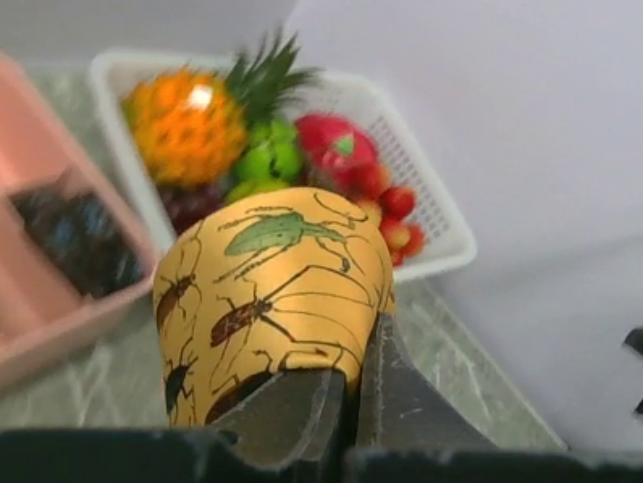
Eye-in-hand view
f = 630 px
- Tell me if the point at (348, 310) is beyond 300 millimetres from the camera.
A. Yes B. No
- B.
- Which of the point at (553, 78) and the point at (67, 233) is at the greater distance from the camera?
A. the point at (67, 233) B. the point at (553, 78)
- B.
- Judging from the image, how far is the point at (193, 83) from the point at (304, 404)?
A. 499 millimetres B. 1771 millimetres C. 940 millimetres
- A.
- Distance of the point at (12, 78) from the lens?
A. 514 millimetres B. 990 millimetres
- A.
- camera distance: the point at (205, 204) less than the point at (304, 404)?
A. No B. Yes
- A.
